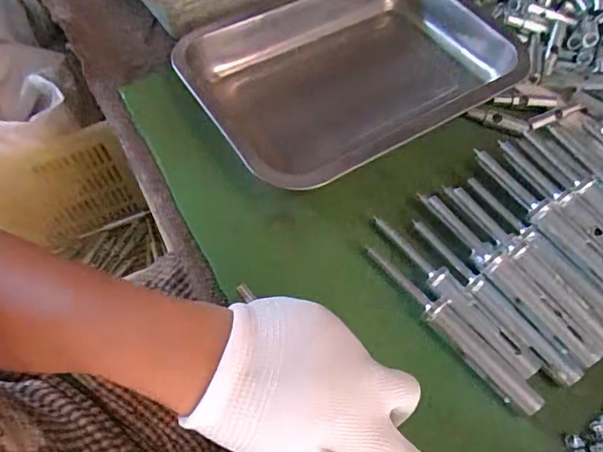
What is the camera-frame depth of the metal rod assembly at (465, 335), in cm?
30.4
